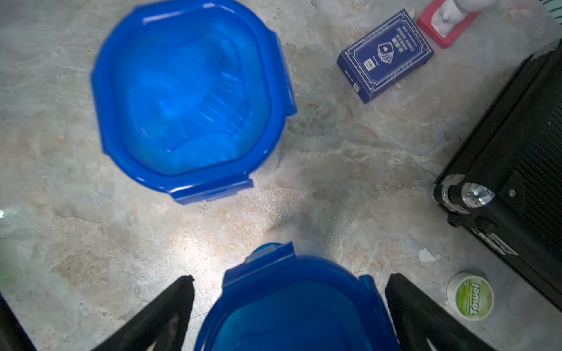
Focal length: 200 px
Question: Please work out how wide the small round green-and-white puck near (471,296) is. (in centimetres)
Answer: 5.2 cm.

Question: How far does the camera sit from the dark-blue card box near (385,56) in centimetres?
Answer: 22.1 cm.

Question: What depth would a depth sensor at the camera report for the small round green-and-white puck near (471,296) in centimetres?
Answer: 21.9 cm.

